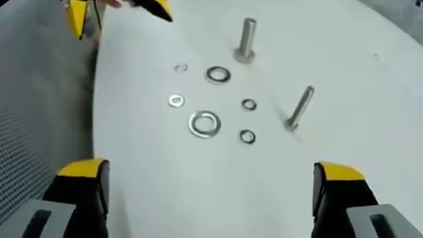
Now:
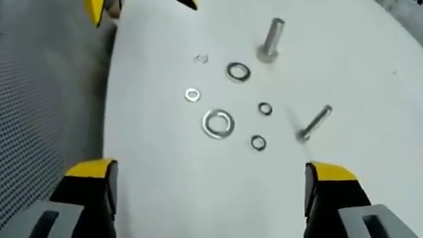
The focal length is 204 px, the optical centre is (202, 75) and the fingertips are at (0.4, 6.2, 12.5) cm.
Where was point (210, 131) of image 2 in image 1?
[197, 132]
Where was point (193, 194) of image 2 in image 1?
[188, 193]
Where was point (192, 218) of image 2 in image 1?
[190, 217]
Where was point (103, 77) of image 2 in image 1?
[88, 101]
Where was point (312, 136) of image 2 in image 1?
[300, 123]
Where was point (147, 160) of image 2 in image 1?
[138, 166]
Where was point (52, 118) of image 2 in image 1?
[42, 133]
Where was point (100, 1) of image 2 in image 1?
[81, 18]
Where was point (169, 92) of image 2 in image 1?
[153, 101]
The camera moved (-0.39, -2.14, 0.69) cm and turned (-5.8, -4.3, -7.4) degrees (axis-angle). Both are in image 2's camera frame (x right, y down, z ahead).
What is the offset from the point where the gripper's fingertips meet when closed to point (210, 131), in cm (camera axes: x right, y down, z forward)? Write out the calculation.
Same point in image 1: (197, 132)
Lens distortion: small
Corrected for the turn = (197, 132) rotated by (5.8, 4.3, 7.4) degrees = (206, 110)
Shift in y = 110 - 131 = -21 px
Pixels from centre = 110 - 75 = 35 px
Depth = (focal length * move down - pixels from centre * move ahead) / shift = (204 * (-2.14) - 35 * 0.69) / (-21) = (-436.56 - 24.15) / (-21) = -460.71 / (-21) = 21.9 cm
Right of the camera ≈ 0.8 cm
Down from the camera ≈ 6.2 cm
Offset = (right, down, depth) - fingertips = (0.8, 6.2, 21.9) - (0.4, 6.2, 12.5) = (0.4, 0.0, 9.4) cm
Between the fingers? no
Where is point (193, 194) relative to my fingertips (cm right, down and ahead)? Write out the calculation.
Same point in image 1: (188, 193)
Lens distortion: large, but it has little effect on this depth
Corrected for the turn = (188, 193) rotated by (5.8, 4.3, 7.4) degrees = (191, 165)
Shift in y = 165 - 194 = -29 px
Pixels from centre = 165 - 75 = 90 px
Depth = (focal length * move down - pixels from centre * move ahead) / shift = (204 * (-2.14) - 90 * 0.69) / (-29) = (-436.56 - 62.1) / (-29) = -498.66 / (-29) = 17.2 cm
Right of the camera ≈ -0.9 cm
Down from the camera ≈ 11.4 cm
Offset = (right, down, depth) - fingertips = (-0.9, 11.4, 17.2) - (0.4, 6.2, 12.5) = (-1.3, 5.2, 4.7) cm
Between the fingers? no
